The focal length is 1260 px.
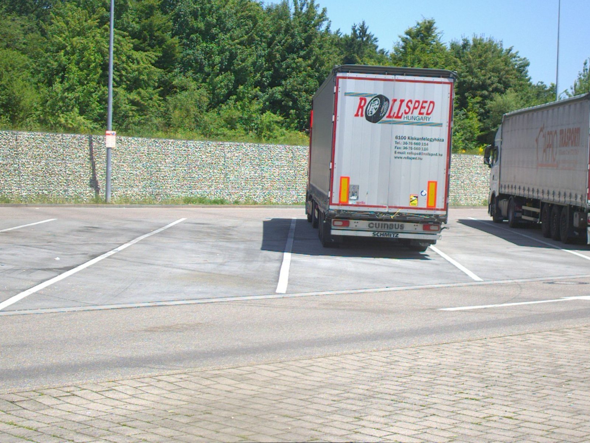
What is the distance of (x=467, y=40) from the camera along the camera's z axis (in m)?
73.3

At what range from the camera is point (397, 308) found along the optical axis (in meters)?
16.8

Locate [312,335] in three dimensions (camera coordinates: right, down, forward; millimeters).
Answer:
(182, 1178, 13115)

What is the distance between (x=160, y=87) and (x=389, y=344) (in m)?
42.1

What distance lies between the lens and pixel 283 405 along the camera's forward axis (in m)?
8.25

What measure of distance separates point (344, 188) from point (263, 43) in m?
32.9

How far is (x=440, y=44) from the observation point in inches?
2759

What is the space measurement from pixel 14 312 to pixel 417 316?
498 cm

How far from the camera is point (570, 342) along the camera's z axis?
38.9ft

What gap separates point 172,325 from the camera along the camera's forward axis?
46.6 feet

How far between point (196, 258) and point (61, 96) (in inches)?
1076

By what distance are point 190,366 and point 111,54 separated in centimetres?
4247

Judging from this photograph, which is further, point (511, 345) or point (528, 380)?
point (511, 345)

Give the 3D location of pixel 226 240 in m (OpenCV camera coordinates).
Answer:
(-1.62, 0.46, 30.01)

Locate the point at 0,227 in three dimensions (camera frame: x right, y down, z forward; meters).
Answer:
(-7.35, 0.14, 31.58)

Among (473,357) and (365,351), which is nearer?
(473,357)

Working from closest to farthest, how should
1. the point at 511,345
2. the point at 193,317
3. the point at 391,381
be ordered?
the point at 391,381
the point at 511,345
the point at 193,317

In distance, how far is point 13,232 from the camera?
97.5ft

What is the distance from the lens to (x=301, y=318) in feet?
49.6

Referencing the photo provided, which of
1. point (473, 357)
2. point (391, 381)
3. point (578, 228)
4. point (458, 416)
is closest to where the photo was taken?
point (458, 416)

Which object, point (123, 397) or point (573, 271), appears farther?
point (573, 271)

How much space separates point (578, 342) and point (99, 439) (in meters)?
6.18

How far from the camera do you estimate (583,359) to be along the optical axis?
10792 millimetres
